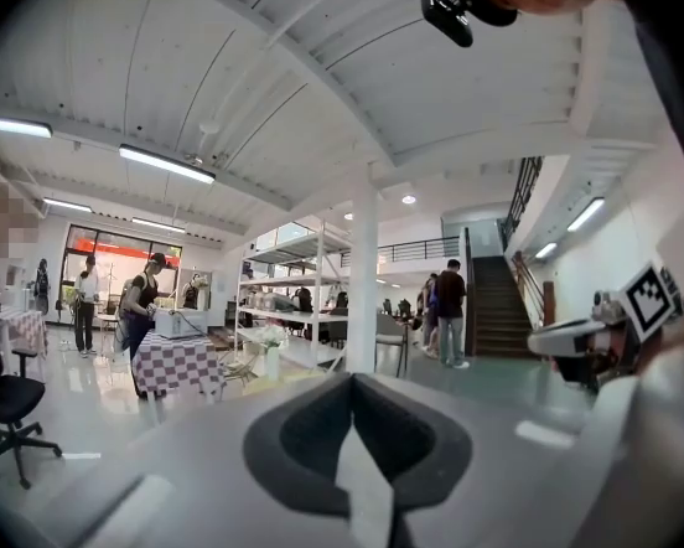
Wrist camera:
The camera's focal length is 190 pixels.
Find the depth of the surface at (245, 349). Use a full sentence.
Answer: Measured from the camera, the surface at (245, 349) is 298.0 cm away.
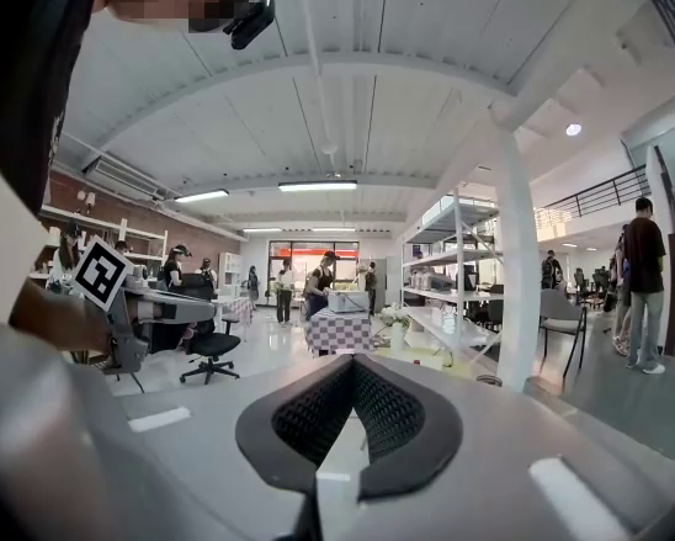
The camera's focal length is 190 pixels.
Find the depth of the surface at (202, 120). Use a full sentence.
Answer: Measured from the camera, the surface at (202, 120) is 150.9 cm away.
